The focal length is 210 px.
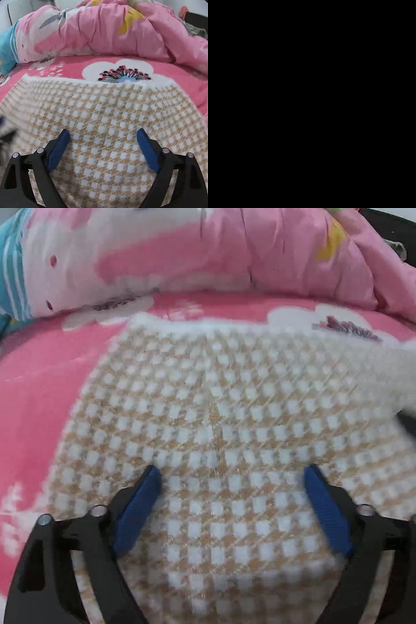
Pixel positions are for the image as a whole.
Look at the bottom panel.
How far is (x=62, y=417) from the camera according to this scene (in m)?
0.171

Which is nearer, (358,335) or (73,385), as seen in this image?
(73,385)

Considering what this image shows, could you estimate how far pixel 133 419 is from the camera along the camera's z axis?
13.9 cm

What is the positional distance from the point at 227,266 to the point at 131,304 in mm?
173

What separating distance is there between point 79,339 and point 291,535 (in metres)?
0.349

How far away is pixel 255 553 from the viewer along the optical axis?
0.297 ft

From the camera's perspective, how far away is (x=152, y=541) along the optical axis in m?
0.098

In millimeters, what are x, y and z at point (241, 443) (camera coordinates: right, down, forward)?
(20, 16, 126)

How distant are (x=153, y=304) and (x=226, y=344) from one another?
8.16 inches

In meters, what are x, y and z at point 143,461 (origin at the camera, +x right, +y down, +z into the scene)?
(-0.041, 0.029, 0.127)

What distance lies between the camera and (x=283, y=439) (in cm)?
12.4

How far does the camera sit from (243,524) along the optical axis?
0.330 feet

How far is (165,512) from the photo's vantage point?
108 mm

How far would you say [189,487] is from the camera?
11.6cm

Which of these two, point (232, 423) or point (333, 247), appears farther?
point (333, 247)

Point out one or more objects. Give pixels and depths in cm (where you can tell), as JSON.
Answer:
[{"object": "fluffy beige-and-white checked garment", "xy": [231, 408], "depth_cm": 13.9}, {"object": "pink flowered bed sheet", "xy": [23, 408]}]

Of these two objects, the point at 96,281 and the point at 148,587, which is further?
the point at 96,281

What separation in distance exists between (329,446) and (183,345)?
138 millimetres
